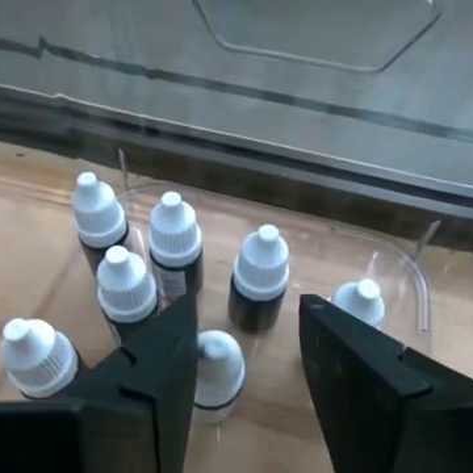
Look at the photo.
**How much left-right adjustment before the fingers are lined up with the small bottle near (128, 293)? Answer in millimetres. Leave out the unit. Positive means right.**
-35

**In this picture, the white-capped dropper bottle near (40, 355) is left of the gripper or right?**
left

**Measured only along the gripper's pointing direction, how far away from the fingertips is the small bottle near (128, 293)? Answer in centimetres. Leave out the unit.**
1.4

